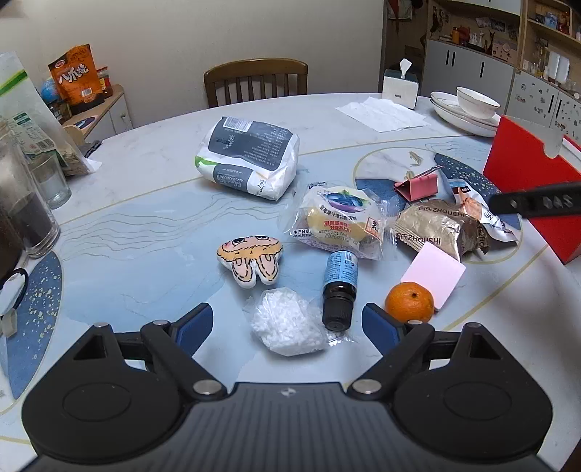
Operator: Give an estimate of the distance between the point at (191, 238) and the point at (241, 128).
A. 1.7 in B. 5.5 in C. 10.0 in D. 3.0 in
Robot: B. 5.5 in
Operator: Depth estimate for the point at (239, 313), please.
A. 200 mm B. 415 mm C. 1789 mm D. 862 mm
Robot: A. 200 mm
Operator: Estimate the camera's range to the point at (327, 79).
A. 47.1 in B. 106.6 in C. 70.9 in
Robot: A. 47.1 in
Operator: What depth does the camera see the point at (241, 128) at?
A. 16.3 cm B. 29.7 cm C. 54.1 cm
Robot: B. 29.7 cm
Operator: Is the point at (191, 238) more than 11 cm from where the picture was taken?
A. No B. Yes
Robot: B. Yes
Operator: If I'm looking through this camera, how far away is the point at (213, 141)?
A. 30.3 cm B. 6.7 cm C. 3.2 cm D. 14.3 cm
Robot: A. 30.3 cm
